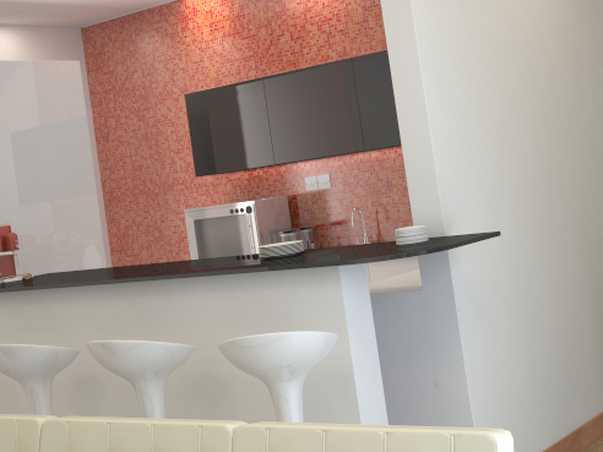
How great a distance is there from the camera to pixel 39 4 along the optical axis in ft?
27.4

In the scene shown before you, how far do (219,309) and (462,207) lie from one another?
119 centimetres

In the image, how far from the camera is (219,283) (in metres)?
4.79

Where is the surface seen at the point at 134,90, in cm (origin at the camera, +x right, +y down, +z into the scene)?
(-145, -118, 933)

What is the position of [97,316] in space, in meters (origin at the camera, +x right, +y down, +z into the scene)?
(-0.99, 0.43, 5.29)

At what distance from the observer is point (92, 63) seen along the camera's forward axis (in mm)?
9603

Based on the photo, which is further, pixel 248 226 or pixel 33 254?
pixel 248 226

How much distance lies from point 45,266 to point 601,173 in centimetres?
336

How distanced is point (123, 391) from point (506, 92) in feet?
7.82

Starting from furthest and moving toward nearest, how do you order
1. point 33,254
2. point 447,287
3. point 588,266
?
point 33,254
point 588,266
point 447,287

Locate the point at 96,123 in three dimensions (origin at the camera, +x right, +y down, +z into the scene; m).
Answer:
(-1.84, -0.92, 9.66)

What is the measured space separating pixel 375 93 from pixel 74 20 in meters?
3.18

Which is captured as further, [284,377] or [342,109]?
[342,109]

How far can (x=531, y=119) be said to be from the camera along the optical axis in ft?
18.4

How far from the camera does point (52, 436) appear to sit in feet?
11.0

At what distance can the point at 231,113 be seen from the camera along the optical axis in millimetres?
8250

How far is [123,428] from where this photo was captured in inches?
125

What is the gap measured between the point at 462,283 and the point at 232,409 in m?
1.16

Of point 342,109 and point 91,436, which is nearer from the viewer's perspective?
point 91,436

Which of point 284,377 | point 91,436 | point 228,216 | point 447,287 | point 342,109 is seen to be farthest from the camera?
point 228,216

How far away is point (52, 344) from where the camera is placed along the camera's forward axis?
217 inches

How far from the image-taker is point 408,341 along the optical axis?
4993 millimetres

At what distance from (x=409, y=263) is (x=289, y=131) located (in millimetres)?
1389
